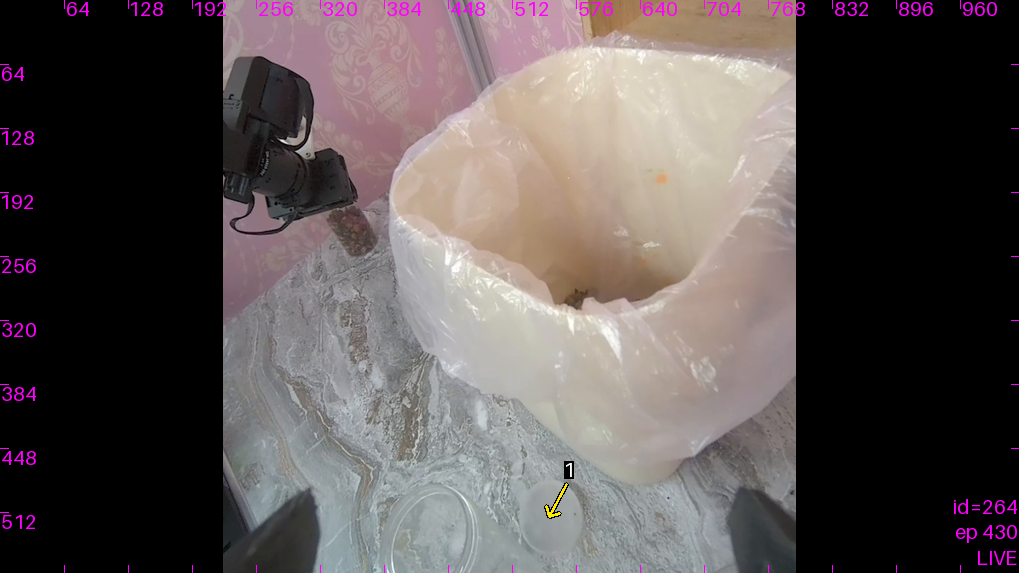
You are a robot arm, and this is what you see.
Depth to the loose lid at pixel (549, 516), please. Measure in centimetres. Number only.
37.3
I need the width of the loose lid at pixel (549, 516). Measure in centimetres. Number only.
5.7
